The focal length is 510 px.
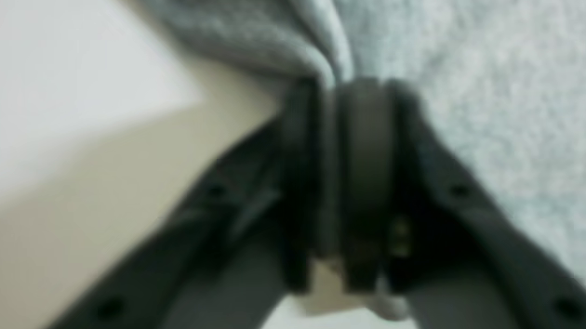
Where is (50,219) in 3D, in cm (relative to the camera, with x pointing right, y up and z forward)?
(-5.2, -1.2, 11.7)

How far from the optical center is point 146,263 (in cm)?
7.0

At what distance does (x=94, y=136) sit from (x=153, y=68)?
0.065 ft

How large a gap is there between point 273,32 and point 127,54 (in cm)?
3.3

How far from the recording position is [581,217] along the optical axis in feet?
0.41

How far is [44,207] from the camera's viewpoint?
4.59 inches

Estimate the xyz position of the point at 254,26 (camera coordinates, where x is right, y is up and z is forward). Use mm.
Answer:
(-8, 29, 107)

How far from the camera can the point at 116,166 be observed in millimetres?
116

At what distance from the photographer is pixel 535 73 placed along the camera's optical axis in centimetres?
11.8

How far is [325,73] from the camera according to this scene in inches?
4.29

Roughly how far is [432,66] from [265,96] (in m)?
0.04

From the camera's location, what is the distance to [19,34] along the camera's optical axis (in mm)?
113

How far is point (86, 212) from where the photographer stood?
4.60 inches

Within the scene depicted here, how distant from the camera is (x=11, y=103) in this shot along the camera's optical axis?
0.375 feet

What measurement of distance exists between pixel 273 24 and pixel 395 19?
0.092 feet

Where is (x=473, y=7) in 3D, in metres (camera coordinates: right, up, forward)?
(0.044, 0.038, 0.116)

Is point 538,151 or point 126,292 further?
point 538,151

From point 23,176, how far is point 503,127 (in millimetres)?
109

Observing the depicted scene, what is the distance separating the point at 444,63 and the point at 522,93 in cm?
2.1

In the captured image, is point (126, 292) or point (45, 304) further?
point (45, 304)
